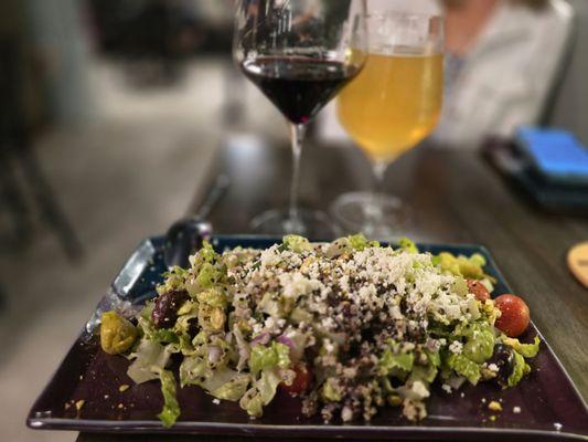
Query: I'd like the distance from the camera to the cherry tomato at [512, 315]. Tell me briefly.
Result: It's about 50.2 cm away.
Query: The kalamata olive at [502, 362] — depth? Tell me briefly.
Result: Around 46.7 cm.
Query: Looking at this photo, what's the depth of the spot at [126, 362]? Tell me briefly.
Result: I'd say 47.1 cm.
Query: How far does the red wine lie from the point of view of this shot? Tell me briefly.
Result: About 58.2 cm.
